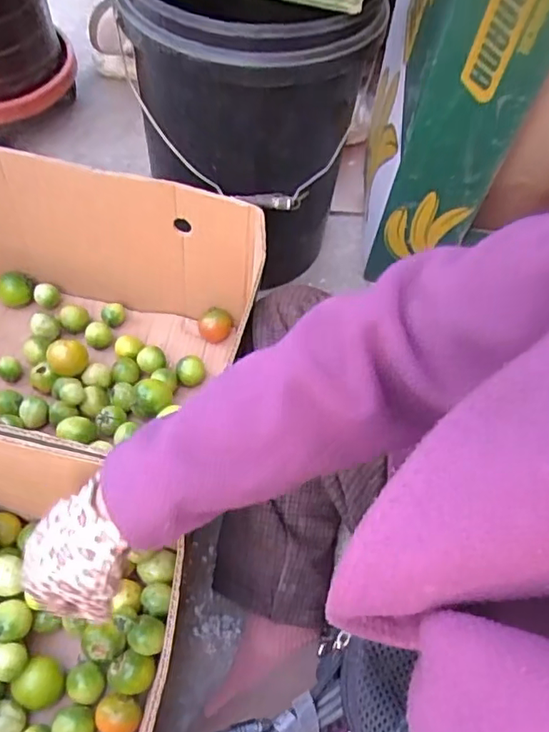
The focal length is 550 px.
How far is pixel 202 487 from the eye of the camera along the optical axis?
1.079 ft

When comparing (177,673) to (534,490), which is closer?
(534,490)

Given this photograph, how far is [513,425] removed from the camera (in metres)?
0.17

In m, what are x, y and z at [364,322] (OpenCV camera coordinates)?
(0.050, -0.022, 0.314)

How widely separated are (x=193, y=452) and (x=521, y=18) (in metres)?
0.56

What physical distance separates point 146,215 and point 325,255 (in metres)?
0.35

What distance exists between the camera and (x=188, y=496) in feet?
1.07

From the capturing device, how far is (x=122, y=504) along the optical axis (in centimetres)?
32.6

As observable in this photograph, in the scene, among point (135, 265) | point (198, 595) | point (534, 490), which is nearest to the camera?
point (534, 490)

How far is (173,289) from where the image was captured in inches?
29.94

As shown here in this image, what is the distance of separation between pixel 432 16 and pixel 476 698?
67.7 centimetres

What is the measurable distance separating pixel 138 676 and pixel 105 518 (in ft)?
0.78

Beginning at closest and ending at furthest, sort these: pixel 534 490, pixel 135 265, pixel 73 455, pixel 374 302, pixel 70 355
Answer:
pixel 534 490, pixel 374 302, pixel 73 455, pixel 70 355, pixel 135 265

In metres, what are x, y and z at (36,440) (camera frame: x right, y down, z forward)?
(-0.194, 0.062, 0.434)

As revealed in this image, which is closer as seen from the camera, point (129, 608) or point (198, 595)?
point (129, 608)

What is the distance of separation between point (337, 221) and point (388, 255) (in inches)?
5.72

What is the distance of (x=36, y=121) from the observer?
106.3 centimetres

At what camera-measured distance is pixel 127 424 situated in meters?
0.64

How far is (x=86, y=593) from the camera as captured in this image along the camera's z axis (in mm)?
355

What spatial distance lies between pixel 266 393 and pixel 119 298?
1.710 feet

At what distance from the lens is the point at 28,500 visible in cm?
53.9

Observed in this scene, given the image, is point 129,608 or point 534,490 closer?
point 534,490

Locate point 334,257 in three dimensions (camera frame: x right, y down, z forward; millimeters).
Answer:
(95, -169, 924)
